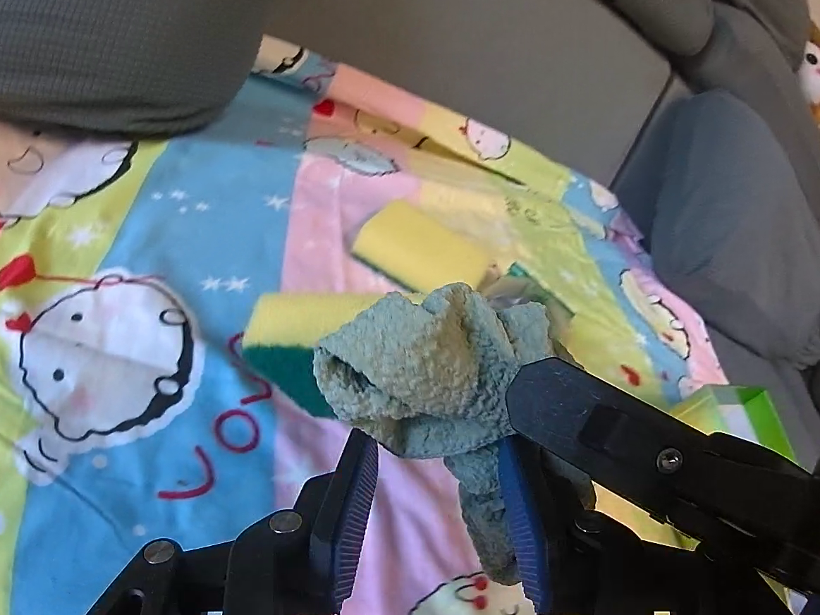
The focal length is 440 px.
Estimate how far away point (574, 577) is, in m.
0.07
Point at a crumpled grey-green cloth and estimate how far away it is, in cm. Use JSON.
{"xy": [423, 369], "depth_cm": 9.7}
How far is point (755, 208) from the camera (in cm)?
52.1
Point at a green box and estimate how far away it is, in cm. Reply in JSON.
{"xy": [740, 411], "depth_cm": 40.2}
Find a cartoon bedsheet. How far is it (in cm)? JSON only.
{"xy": [113, 242], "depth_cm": 21.2}
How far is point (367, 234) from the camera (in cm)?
29.4
